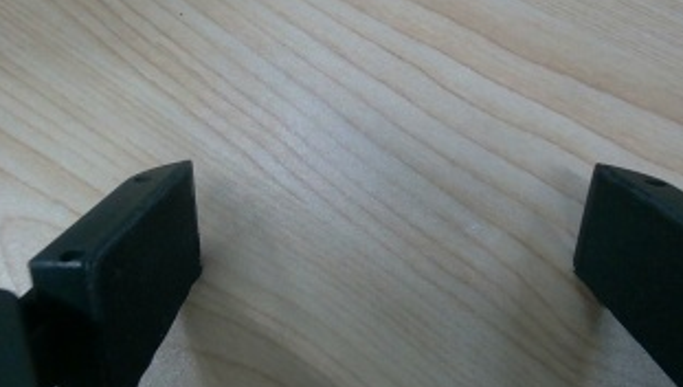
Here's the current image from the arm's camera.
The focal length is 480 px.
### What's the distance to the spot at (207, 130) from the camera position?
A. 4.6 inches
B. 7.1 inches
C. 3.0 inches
A

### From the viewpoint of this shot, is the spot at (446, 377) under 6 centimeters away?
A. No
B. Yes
A

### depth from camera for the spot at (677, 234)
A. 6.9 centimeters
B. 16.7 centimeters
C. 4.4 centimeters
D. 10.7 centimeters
A

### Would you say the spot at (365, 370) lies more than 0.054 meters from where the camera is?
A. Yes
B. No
A

